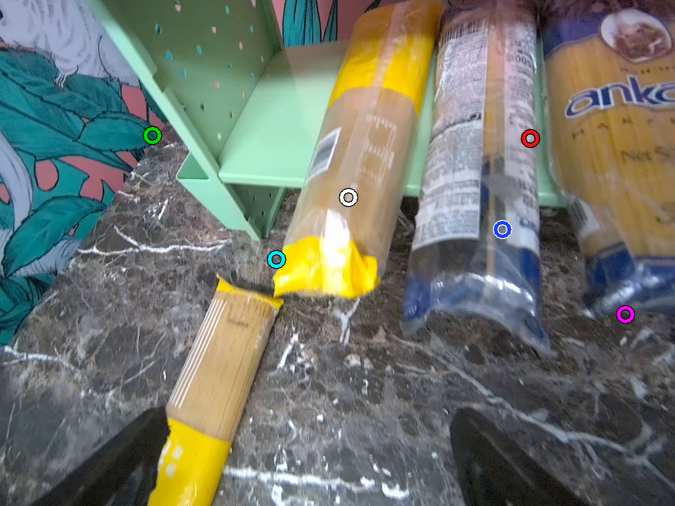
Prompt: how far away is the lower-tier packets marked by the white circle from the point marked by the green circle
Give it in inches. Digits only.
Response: 25.4

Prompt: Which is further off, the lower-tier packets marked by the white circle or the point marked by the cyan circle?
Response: point marked by the cyan circle

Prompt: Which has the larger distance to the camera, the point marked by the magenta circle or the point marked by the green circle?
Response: point marked by the green circle

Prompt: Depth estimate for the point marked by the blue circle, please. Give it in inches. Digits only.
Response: 6.0

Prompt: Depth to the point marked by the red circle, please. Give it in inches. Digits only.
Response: 7.3

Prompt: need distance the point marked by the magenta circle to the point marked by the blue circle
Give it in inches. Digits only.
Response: 8.6

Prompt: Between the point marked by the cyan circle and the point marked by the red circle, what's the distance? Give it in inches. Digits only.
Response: 10.7

